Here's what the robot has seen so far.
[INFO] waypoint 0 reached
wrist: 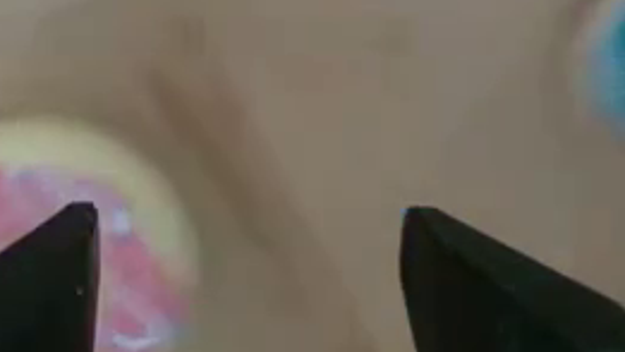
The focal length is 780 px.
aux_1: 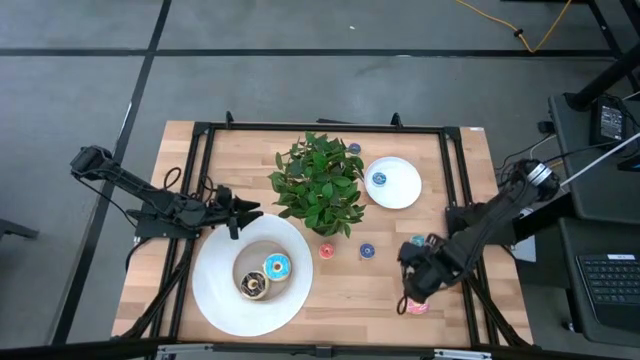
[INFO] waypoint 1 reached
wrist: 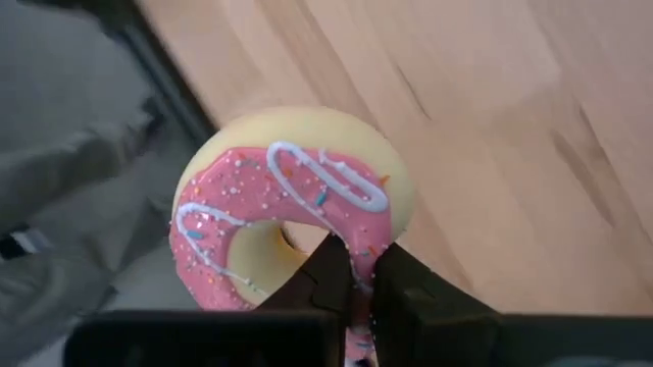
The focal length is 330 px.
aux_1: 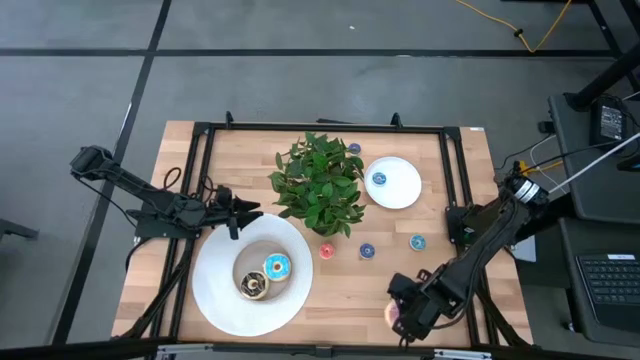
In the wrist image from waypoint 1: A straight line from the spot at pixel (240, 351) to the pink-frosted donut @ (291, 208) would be 0.051 m long.
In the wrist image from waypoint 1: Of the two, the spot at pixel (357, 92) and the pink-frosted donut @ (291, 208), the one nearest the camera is the pink-frosted donut @ (291, 208).
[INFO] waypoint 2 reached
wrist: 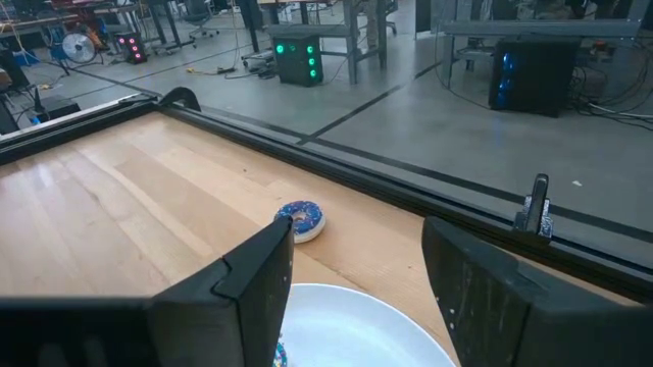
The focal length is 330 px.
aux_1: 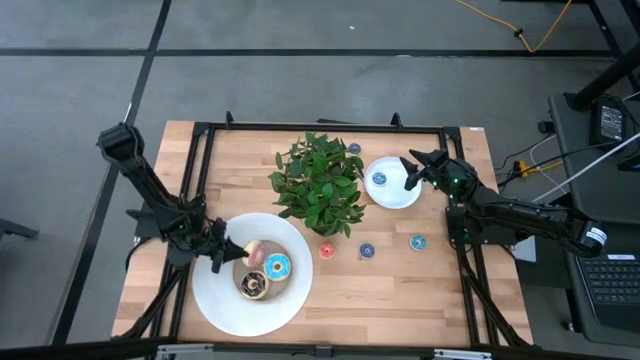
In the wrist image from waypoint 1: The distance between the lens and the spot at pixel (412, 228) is 0.216 m.
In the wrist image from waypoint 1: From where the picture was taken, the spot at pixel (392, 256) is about 0.078 m away.
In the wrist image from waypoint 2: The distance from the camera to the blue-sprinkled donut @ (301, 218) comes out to 0.310 m.
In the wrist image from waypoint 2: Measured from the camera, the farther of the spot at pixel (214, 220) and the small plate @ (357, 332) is the spot at pixel (214, 220).
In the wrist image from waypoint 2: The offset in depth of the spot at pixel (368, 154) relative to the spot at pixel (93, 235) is 1.796 m.
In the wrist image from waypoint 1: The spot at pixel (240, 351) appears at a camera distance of 0.035 m.
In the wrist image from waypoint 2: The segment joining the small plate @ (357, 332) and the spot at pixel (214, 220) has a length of 0.206 m.
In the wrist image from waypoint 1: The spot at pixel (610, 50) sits 0.162 m from the camera.
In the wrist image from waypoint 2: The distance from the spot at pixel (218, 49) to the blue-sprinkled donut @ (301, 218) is 5.072 m.
